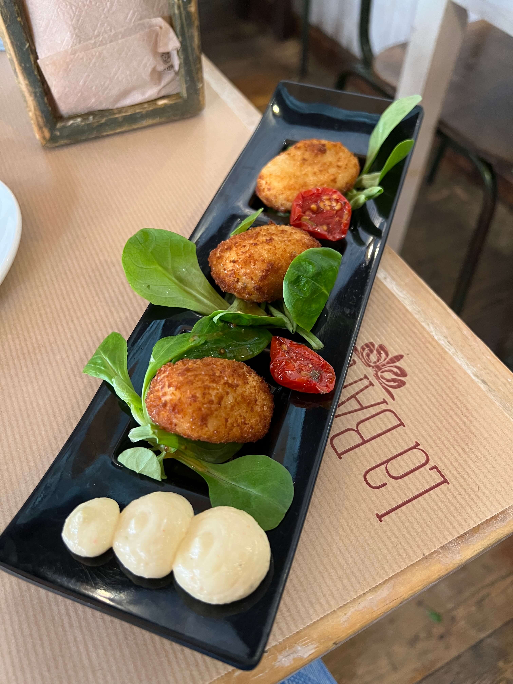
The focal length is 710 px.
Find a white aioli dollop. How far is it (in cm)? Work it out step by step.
Position in the image: (222, 556)
Edge pixels: (191, 594), (253, 518)
Size in the image = sqrt((253 - 191)^2 + (594 - 518)^2) = 98 px
Real size: about 3.7 cm
Distance = focal length * real size / size in the image = 710 * 3.7 / 98 = 26.8 cm
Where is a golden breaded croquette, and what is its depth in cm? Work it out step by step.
Position in the image: (210, 400)
Edge pixels: (148, 392), (271, 410)
Size in the image = sqrt((271 - 148)^2 + (410 - 392)^2) = 124 px
Real size: about 5.2 cm
Distance = focal length * real size / size in the image = 710 * 5.2 / 124 = 29.8 cm
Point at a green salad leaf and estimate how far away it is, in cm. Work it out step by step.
Position in the image: (247, 486)
Edge pixels: (172, 456), (291, 503)
Size in the image = sqrt((291 - 172)^2 + (503 - 456)^2) = 128 px
Real size: about 5.2 cm
Distance = focal length * real size / size in the image = 710 * 5.2 / 128 = 28.8 cm
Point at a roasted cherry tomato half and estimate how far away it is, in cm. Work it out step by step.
Position in the image: (300, 367)
Edge pixels: (271, 349), (332, 388)
Size in the image = sqrt((332 - 271)^2 + (388 - 349)^2) = 72 px
Real size: about 3.3 cm
Distance = focal length * real size / size in the image = 710 * 3.3 / 72 = 32.5 cm
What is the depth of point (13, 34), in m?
0.41
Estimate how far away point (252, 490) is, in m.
0.29
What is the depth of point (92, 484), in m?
0.29
